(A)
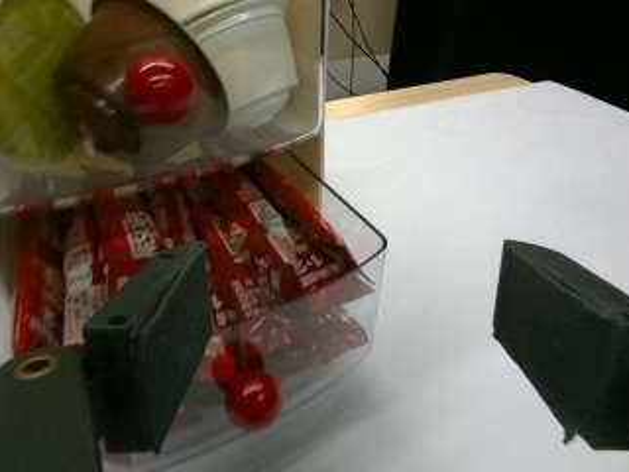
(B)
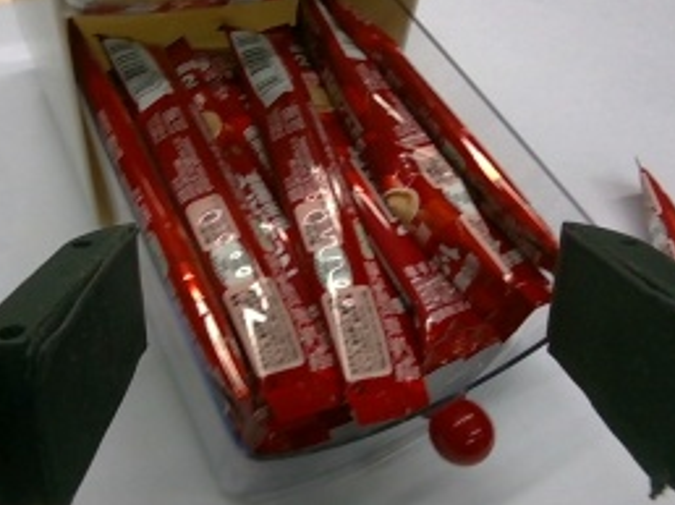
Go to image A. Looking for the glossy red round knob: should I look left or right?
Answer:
left
